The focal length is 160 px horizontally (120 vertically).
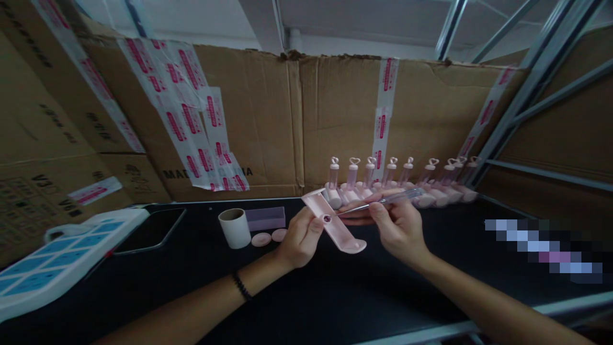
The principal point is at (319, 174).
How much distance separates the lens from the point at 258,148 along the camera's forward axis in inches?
16.96

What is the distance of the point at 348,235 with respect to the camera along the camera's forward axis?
240 mm

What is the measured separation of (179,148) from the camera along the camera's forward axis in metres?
0.405

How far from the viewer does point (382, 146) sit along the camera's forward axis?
1.621ft

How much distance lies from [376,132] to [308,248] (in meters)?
0.435

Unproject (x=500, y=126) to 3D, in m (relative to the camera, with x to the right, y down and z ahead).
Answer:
(0.590, -0.209, 0.508)

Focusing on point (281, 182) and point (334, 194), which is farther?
point (281, 182)

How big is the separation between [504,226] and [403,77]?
0.560 metres

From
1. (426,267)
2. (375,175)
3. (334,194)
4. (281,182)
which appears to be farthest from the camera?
(375,175)

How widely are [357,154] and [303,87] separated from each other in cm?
27.9

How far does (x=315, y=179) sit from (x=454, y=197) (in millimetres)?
450

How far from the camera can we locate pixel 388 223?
19.9 cm

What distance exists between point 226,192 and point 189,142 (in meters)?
0.213

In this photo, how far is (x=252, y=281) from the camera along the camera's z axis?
200 millimetres

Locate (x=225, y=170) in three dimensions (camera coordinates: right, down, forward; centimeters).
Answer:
(-27.5, -1.6, 45.4)

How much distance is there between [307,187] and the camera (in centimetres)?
53.6

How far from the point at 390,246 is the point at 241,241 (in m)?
0.272

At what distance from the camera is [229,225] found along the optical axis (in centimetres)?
28.4

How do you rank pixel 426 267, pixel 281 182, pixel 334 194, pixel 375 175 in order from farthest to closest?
1. pixel 375 175
2. pixel 281 182
3. pixel 334 194
4. pixel 426 267

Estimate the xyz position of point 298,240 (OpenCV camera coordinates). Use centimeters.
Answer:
(-3.0, 12.2, 22.0)

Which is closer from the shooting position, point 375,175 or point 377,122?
point 377,122

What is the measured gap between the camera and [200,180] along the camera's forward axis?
0.459 m
